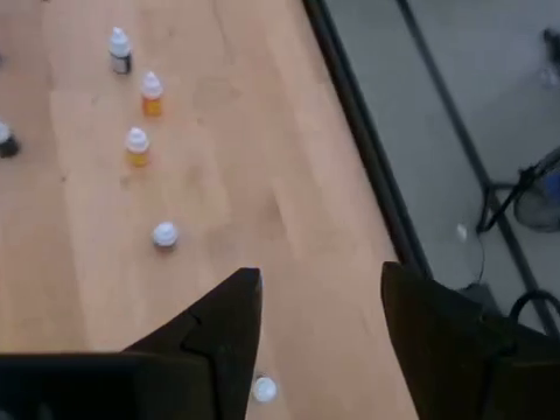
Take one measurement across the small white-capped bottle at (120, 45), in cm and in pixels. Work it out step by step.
True size: about 4.3 cm
Endpoints: (120, 28), (120, 74)
Apparent size = 74 - 28 = 46 px
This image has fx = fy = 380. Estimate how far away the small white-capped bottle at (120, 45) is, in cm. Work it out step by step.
Depth = focal length * true size / apparent size = 380 * 4.3 / 46 = 35.5 cm
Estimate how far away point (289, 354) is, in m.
0.330
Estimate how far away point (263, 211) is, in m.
0.367
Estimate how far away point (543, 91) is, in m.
1.827
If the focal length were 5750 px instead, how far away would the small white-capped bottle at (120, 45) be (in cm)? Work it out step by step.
Depth = focal length * true size / apparent size = 5750 * 4.3 / 46 = 537.5 cm
